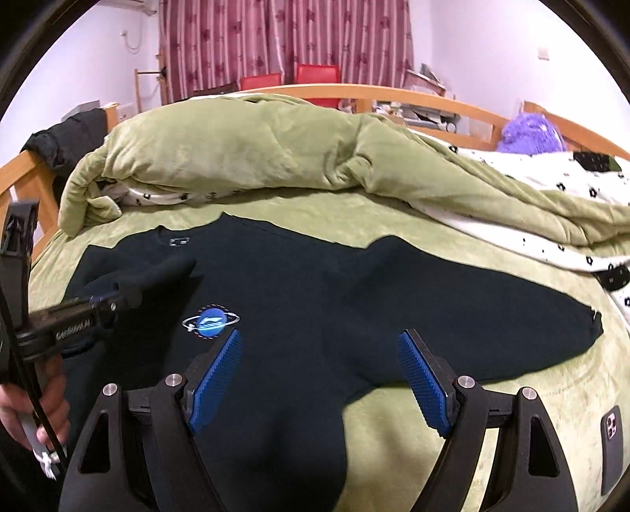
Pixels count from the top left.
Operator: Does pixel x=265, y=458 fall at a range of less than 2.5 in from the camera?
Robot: no
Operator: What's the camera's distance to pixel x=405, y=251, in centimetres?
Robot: 32.3 cm
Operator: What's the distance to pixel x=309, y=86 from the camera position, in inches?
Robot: 26.8 in
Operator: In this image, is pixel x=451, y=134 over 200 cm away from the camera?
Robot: no
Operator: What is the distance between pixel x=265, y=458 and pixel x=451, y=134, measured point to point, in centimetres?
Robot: 122.9 cm
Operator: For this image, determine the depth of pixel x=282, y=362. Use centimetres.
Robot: 22.9 cm
